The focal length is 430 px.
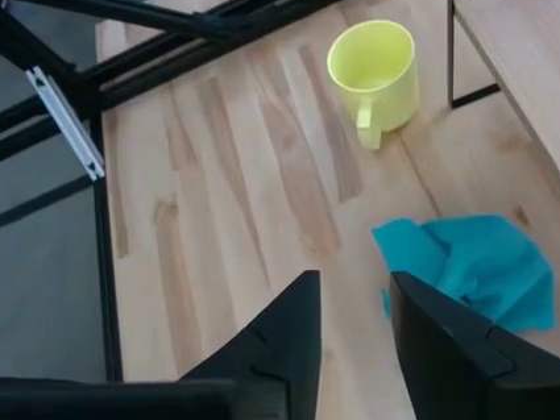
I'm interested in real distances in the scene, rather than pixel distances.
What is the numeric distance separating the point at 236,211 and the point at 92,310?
1.149 metres

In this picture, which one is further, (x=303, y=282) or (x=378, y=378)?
(x=378, y=378)

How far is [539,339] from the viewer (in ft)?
1.133

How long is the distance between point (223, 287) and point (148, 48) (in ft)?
1.246

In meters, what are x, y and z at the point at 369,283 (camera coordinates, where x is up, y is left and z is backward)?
(-0.073, -0.089, -0.418)

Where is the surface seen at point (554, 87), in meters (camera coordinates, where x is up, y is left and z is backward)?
(0.084, -0.187, -0.274)

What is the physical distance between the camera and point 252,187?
512mm

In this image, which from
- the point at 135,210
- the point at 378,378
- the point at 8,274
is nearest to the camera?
the point at 378,378

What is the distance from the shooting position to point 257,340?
6.9cm

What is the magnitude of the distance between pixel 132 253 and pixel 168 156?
0.133 meters

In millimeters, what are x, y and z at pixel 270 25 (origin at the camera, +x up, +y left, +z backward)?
(250, 11, -586)

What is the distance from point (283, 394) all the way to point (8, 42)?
1.994 ft

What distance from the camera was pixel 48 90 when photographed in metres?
0.574

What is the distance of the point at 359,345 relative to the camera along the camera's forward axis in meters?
0.400

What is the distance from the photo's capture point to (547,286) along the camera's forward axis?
34.3cm

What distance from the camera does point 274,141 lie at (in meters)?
0.525

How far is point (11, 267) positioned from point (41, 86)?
4.681 ft

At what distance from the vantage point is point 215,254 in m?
0.495

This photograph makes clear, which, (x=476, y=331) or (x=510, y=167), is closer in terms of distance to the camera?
(x=476, y=331)

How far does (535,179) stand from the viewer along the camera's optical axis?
395mm

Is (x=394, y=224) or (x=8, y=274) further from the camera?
(x=8, y=274)

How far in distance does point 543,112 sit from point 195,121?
427mm

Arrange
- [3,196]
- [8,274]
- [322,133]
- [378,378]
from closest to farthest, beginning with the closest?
[378,378] < [322,133] < [8,274] < [3,196]
